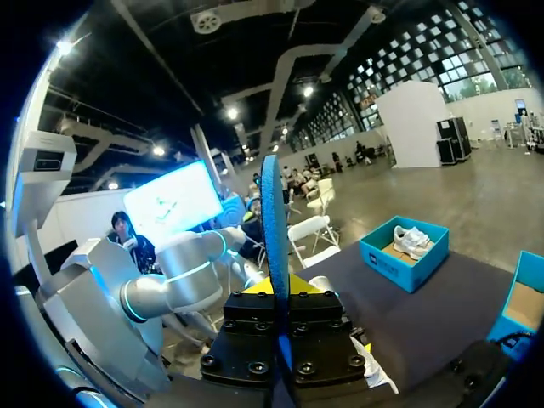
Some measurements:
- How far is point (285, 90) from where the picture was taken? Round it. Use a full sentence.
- The depth of point (285, 90) is 559 centimetres.
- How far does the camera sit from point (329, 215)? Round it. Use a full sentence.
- In this image, the depth of point (329, 215) is roughly 415 centimetres.
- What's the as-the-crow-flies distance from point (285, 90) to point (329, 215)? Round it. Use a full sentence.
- The 3D distance between point (285, 90) and point (329, 215) comes to 487 centimetres.
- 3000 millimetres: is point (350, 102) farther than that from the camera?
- yes
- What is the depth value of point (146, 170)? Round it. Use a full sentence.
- Point (146, 170) appears at a camera distance of 484 centimetres.
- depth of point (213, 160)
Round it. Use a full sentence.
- In camera coordinates, point (213, 160) has a depth of 641 centimetres.
